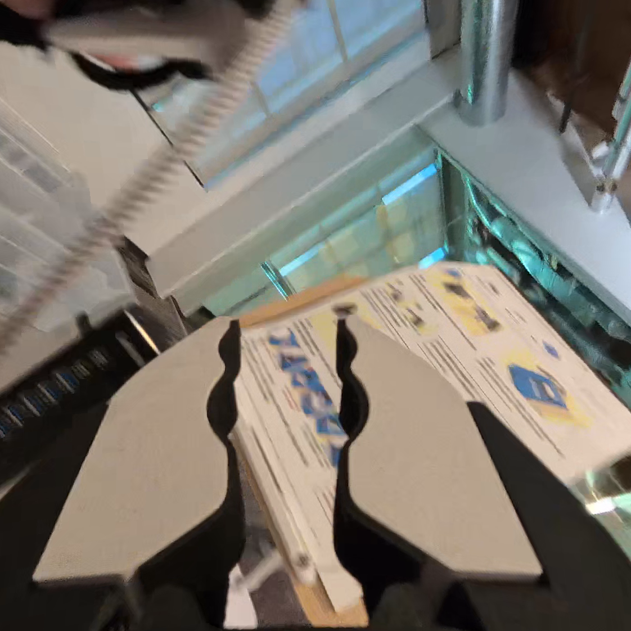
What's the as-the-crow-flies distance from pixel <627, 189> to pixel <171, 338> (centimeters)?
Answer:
About 309.2 centimeters.
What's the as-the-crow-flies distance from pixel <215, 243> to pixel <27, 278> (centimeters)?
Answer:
About 325.2 centimeters.
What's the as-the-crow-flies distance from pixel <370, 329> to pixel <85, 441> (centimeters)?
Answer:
About 7.3 centimeters.
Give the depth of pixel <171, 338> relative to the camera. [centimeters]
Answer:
I'd estimate 319.8 centimeters.
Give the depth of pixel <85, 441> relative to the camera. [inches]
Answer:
That's 3.2 inches.
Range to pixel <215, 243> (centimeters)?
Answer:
Somewhere near 356.5 centimeters.
